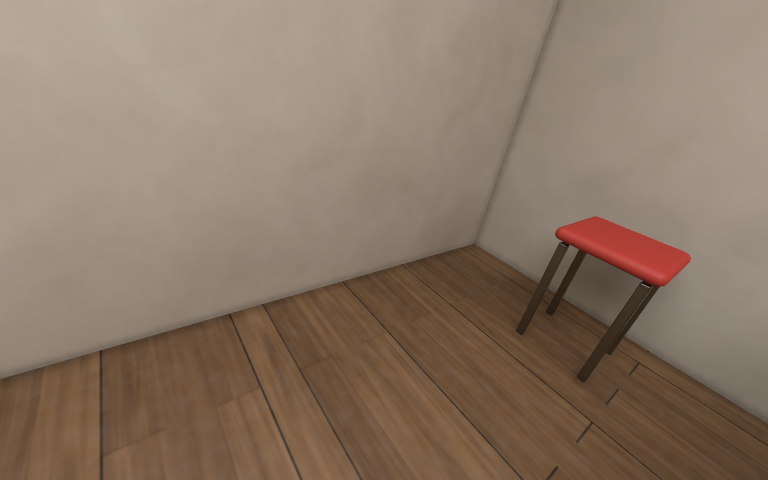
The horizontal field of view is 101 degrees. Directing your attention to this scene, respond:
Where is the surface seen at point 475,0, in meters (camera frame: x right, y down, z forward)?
(0.336, -0.880, 1.160)

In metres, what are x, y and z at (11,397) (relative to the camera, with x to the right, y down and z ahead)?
(-0.944, 0.399, 0.801)

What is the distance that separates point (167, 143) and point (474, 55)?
1151mm

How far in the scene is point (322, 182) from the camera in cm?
113.8

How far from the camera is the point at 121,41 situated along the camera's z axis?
0.68 m

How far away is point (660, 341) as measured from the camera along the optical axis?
133.8 centimetres

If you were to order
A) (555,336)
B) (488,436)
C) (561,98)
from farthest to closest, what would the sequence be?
(561,98), (555,336), (488,436)

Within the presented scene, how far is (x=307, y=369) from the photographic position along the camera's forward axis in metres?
1.01

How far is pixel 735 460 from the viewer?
0.98m

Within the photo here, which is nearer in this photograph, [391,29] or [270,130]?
[270,130]

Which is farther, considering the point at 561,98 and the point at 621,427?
the point at 561,98

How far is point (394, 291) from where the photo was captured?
144.7cm

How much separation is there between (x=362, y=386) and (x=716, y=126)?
1.51 m

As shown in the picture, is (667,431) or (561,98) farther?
(561,98)

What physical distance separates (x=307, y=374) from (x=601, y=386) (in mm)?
1056

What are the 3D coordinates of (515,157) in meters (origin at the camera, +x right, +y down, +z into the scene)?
(0.709, -0.445, 1.704)

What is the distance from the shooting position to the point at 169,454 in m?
0.75

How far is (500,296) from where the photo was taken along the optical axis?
5.096 feet

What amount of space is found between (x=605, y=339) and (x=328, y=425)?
3.088 ft

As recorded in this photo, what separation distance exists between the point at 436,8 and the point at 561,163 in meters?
0.92

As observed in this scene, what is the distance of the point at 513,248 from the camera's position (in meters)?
1.80

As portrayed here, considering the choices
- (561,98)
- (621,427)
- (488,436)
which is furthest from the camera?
(561,98)

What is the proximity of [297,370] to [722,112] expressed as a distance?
1.68 m
